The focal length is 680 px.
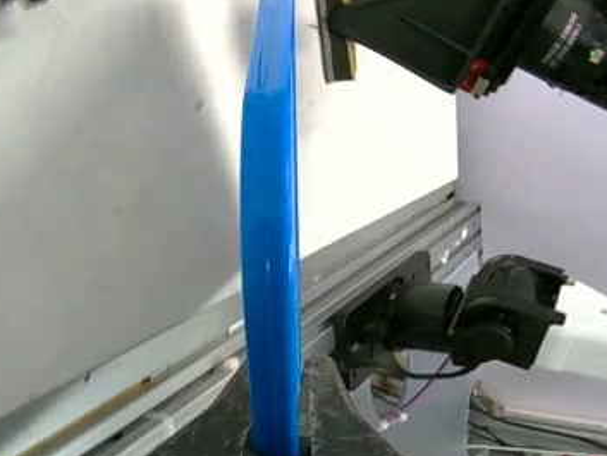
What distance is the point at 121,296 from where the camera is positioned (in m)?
0.334

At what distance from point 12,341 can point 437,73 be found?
0.262 metres

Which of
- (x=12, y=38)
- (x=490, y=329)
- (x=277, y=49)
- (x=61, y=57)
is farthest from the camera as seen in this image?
(x=490, y=329)

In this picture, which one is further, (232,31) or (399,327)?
(399,327)

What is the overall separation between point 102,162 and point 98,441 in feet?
0.448

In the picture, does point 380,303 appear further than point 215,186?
Yes

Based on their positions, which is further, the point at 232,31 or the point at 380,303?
the point at 380,303

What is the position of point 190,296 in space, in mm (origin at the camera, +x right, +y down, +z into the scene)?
(-64, 39, 379)

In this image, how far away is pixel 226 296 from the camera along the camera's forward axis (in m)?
0.409

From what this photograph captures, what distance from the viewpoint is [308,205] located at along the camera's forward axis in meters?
0.490

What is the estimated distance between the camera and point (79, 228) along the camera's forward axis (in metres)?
0.312

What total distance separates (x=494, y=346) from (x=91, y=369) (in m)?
0.328

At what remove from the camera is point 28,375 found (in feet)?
0.942

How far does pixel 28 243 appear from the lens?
0.943 feet

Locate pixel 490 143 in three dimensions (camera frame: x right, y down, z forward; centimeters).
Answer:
(22.7, -10.1, 82.3)

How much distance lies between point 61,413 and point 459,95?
2.126 feet

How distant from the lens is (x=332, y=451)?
0.289ft

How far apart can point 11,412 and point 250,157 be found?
251mm

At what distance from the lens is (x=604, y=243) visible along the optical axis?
0.793 meters

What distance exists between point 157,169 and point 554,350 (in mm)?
340

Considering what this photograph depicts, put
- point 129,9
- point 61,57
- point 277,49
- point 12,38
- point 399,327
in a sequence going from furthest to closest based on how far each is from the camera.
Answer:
point 399,327 → point 129,9 → point 61,57 → point 12,38 → point 277,49

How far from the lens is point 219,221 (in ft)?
1.315

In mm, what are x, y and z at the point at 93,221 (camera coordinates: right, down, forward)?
(-98, -3, 318)
